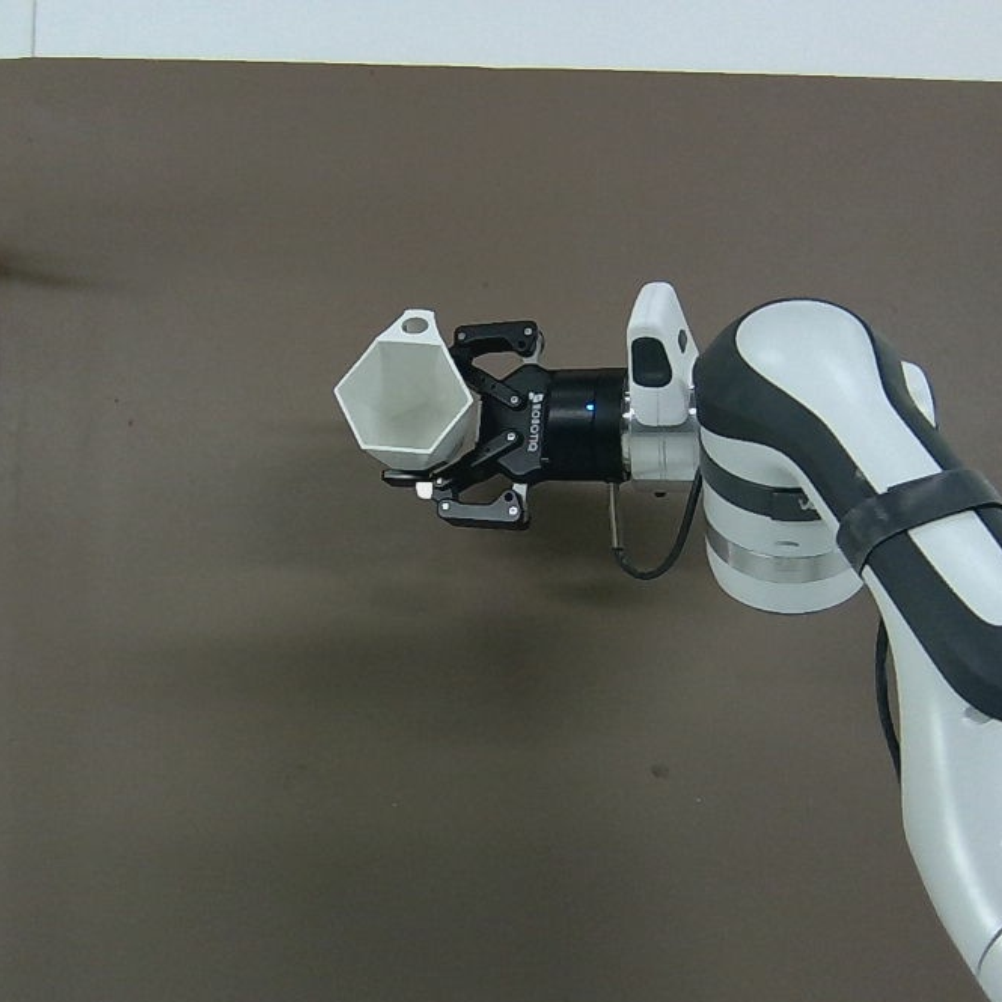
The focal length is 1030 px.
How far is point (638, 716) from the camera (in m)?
0.843
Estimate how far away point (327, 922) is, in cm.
82.3
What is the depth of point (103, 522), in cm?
85.2
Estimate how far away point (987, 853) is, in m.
0.391
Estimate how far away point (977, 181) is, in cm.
88.1
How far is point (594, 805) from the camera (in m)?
0.837
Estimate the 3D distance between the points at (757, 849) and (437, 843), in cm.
26.1
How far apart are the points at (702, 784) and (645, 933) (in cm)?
12.7
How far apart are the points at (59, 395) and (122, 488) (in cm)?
9.5
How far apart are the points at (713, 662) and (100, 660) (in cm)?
50.5
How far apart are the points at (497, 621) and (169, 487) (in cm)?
29.5
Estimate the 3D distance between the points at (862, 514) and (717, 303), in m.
0.477
